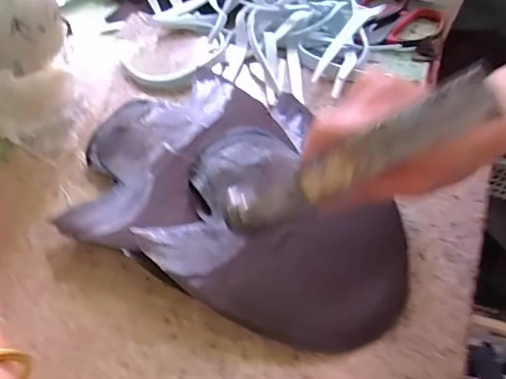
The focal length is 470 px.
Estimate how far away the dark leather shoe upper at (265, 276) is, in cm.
36.1
